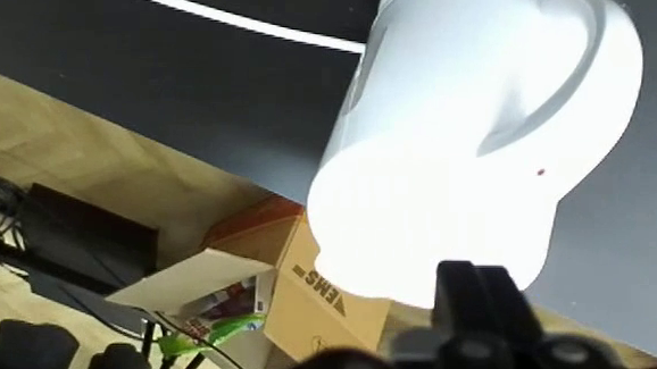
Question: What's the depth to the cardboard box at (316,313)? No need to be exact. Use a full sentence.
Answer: The range from the camera to the cardboard box at (316,313) is 1.6 m.

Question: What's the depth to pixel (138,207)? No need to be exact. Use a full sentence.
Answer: The range from the camera to pixel (138,207) is 2.2 m.

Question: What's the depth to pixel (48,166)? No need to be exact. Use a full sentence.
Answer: The range from the camera to pixel (48,166) is 2.2 m.

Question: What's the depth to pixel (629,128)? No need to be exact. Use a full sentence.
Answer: The range from the camera to pixel (629,128) is 0.6 m.

